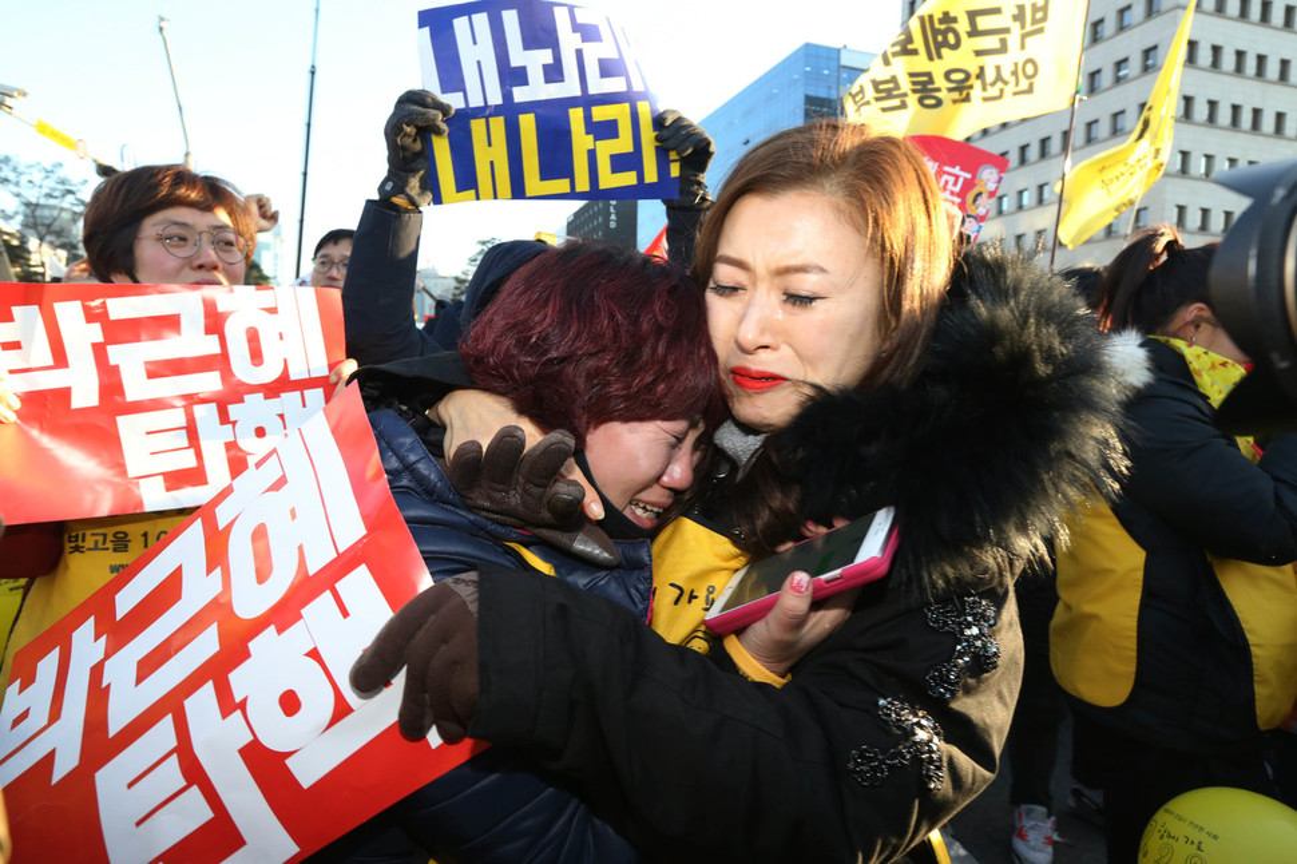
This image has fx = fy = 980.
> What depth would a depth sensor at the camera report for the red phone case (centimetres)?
66.4 cm
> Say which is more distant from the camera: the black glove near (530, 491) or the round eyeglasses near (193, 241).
the round eyeglasses
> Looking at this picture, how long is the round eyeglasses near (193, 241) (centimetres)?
13.2 cm
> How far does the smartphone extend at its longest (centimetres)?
14.9 cm
